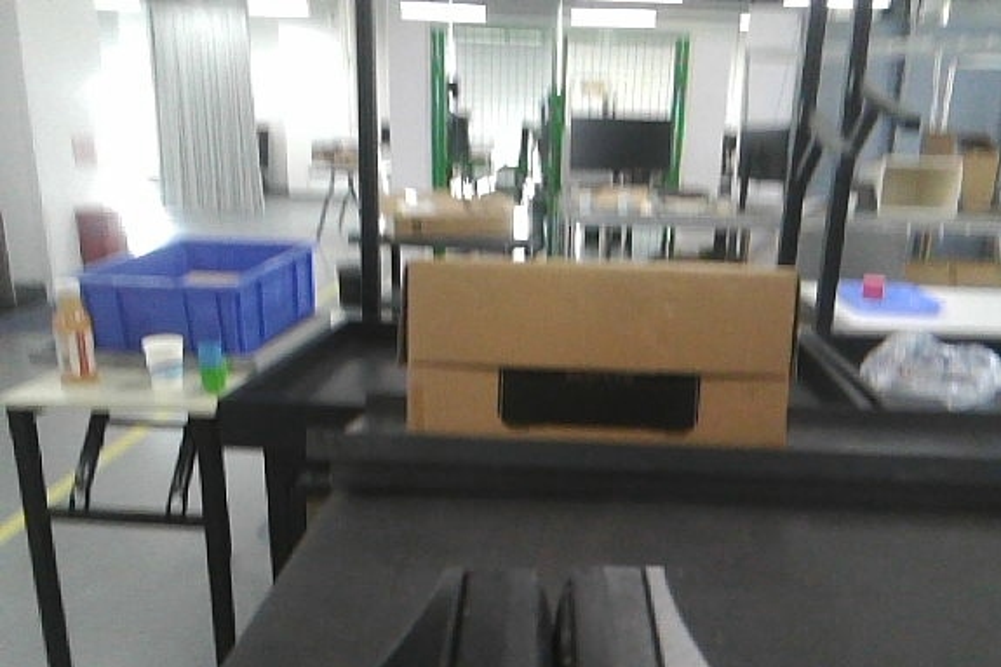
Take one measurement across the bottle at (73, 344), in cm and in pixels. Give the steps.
True size ~ 18.8 cm
Opposite edges: (67, 280), (78, 382)
Size in the image = sqrt((78 - 67)**2 + (382 - 280)**2) = 103 px
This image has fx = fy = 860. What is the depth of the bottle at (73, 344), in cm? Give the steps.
Distance from the camera = focal length * true size / size in the image = 860 * 18.8 / 103 = 157.0 cm
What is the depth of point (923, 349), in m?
1.828
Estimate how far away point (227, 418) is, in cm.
147.7
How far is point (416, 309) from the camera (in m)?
1.016
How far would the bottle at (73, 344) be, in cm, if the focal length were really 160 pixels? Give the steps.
Distance from the camera = focal length * true size / size in the image = 160 * 18.8 / 103 = 29.2 cm
